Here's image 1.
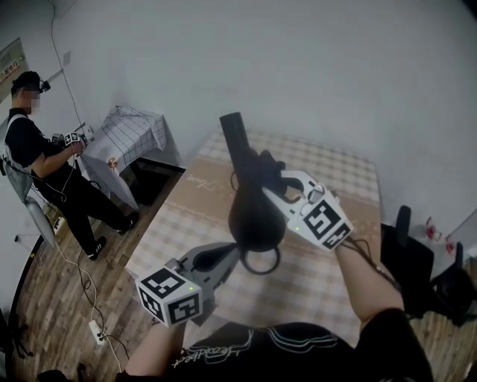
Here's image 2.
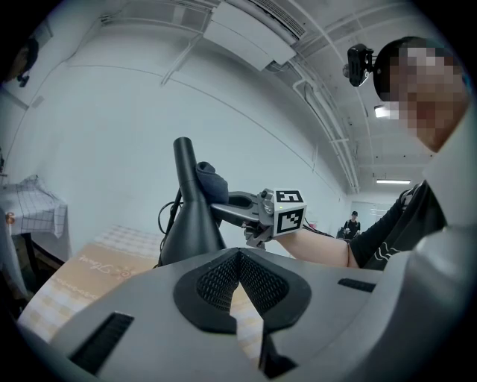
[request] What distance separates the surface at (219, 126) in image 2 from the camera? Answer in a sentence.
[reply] It's about 105.0 centimeters away.
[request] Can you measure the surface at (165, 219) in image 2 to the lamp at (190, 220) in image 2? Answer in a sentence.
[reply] The distance is about 84.1 centimeters.
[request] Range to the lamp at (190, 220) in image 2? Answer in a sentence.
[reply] The camera is 17.6 centimeters from the lamp at (190, 220) in image 2.
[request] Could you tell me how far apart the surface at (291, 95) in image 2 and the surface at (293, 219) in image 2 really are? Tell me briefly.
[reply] roughly 264.6 centimeters
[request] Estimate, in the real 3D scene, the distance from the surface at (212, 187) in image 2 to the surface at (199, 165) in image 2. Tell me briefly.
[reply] About 4.9 centimeters.
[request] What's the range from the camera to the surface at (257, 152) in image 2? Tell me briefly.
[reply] 129.5 centimeters or so.
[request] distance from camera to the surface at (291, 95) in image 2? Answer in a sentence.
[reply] It's 169.3 centimeters away.
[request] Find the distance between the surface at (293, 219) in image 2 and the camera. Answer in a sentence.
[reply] That's 20.4 centimeters.
